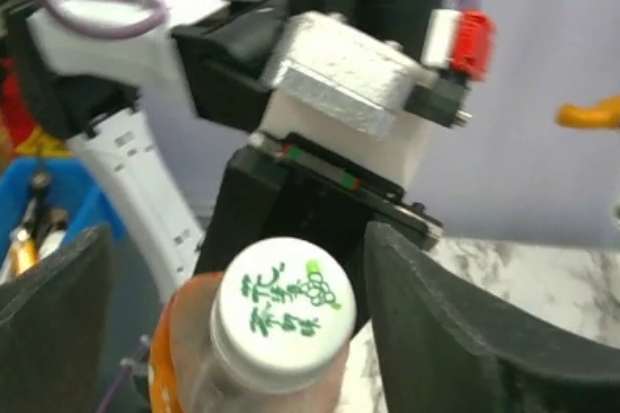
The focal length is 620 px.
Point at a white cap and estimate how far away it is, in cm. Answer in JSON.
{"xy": [284, 308], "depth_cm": 13.6}
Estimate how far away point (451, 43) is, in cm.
18.7
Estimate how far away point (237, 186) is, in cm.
22.1
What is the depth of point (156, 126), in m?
0.856
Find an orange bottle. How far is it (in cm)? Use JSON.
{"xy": [250, 347], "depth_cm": 13.0}
